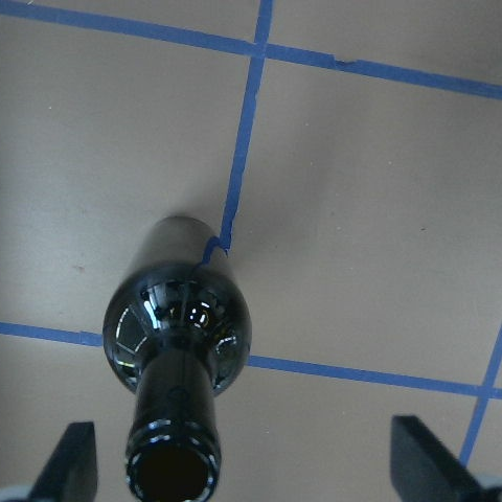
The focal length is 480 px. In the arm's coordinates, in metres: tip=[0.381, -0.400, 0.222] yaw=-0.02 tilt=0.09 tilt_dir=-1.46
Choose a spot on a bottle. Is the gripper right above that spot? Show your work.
Bottle: at (177, 323)
Going straight down, the gripper lands at: (229, 358)
Gap right in the image ≈ -0.023 m
Gap up in the image ≈ 0.019 m
Image right, in the arm's axes = (cos(yaw), sin(yaw)) = (cos(-0.02), sin(-0.02)) = (1.000, -0.020)
Image up, in the arm's axes = (-sin(yaw), cos(yaw)) = (0.020, 1.000)
Move = gap right × image right + gap up × image up = -0.023 × (1.000, -0.020) + 0.019 × (0.020, 1.000) = (-0.023, 0.019) m
Goal = tip + move = (0.381, -0.400) + (-0.023, 0.019) = (0.358, -0.381) m
Length of the move = √((-0.023)² + 0.019²) = 0.030 m
Lined up (within 0.02 m)? 0.030 ≥ 0.02, so no
